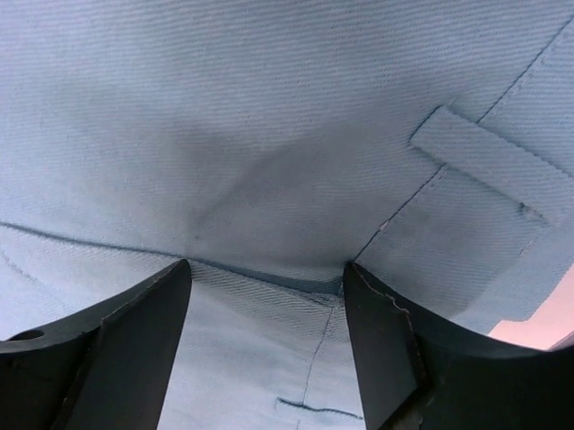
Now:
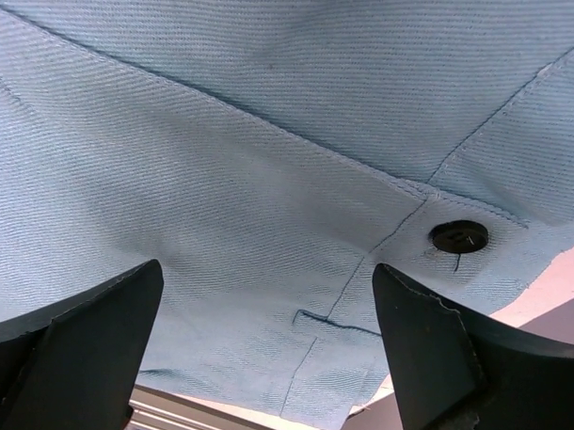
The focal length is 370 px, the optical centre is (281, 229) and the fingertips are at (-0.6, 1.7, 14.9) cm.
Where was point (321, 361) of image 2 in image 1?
out of view
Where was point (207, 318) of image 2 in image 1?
[202, 409]
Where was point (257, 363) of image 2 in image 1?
out of view
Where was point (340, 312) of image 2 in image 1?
[311, 399]
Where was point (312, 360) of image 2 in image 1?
out of view
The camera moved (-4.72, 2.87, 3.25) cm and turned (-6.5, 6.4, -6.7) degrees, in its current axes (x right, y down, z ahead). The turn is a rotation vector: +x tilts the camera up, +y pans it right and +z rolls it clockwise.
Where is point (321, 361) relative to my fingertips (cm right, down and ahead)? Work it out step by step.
Match in image 1: out of view, so can't triangulate
Depth by eye: about 21.9 cm
Right of the camera = (x - centre x) * depth / focal length = (321 - 281) * 21.9 / 370 = 2.4 cm
Down from the camera = (y - centre y) * depth / focal length = (361 - 229) * 21.9 / 370 = 7.8 cm
Offset = (right, down, depth) - fingertips = (2.4, 7.8, 21.9) - (-0.6, 1.7, 14.9) = (3.0, 6.1, 7.0) cm
Between the fingers? no
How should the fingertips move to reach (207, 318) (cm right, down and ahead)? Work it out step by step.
Match in image 1: (202, 409)
Lens distortion: small
Corrected for the turn = (202, 409) rotated by (6.5, -6.4, 6.7) degrees = (144, 352)
Shift in x = 144 - 207 = -63 px
Pixels from centre = 144 - 281 = -137 px
Depth = (focal length * move right - pixels from centre * move ahead) / shift = (370 * (-4.72) - (-137) * 3.25) / (-63) = (-1746.4 - (-445.25)) / (-63) = -1301.15 / (-63) = 20.7 cm
Right of the camera = (x - centre x) * depth / focal length = (207 - 281) * 20.7 / 370 = -4.1 cm
Down from the camera = (y - centre y) * depth / focal length = (318 - 229) * 20.7 / 370 = 5.0 cm
Offset = (right, down, depth) - fingertips = (-4.1, 5.0, 20.7) - (-0.6, 1.7, 14.9) = (-3.5, 3.3, 5.8) cm
Between the fingers? no
